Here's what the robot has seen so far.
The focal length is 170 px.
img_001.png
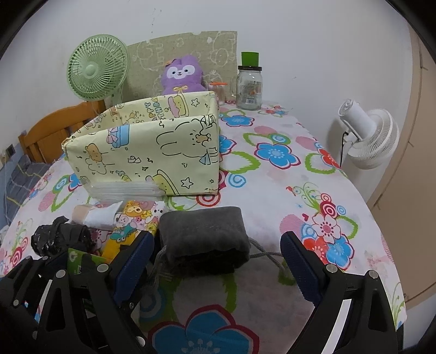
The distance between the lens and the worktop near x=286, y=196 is 198 mm.
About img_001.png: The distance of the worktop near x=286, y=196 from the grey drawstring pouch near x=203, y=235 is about 128 mm.
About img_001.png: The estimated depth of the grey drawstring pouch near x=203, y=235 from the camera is 118 mm.
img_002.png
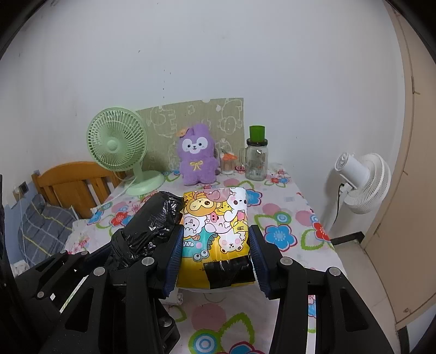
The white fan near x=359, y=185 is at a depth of 520 mm.
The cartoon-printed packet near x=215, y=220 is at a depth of 114 mm.
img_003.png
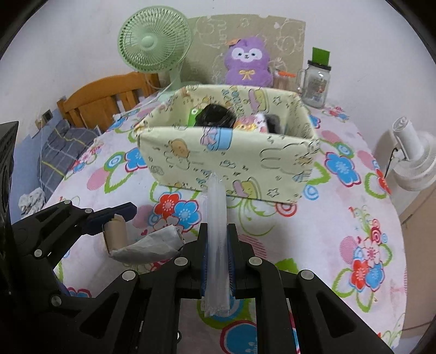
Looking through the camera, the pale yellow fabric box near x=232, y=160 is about 162 mm away.
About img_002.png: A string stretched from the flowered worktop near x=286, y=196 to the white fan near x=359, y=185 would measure 392 mm.
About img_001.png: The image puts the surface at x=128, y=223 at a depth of 145 mm.
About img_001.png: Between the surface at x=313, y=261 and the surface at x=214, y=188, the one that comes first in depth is the surface at x=313, y=261.
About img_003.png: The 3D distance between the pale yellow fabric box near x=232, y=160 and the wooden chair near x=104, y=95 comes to 889 mm.
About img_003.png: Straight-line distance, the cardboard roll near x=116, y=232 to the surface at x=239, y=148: 127 mm.
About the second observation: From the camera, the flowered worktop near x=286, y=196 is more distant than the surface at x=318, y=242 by 165 mm.
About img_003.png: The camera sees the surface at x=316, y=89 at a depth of 351 mm.
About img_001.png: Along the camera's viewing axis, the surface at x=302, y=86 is 509 mm out.
